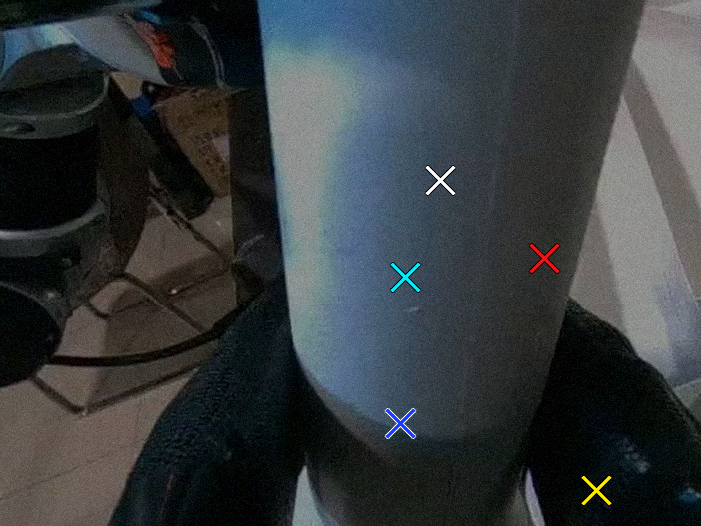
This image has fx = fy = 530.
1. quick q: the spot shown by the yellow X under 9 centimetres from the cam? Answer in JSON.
{"answer": true}
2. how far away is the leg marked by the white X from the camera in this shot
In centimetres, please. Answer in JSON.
{"answer_cm": 5.5}
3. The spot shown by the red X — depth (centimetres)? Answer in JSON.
{"answer_cm": 6.2}
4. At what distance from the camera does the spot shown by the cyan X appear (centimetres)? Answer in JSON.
{"answer_cm": 6.1}
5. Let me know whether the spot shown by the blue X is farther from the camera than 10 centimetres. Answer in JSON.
{"answer": false}
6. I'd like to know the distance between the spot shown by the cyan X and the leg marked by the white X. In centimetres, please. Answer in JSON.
{"answer_cm": 1.2}
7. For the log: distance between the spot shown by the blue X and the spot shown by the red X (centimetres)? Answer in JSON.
{"answer_cm": 2.9}
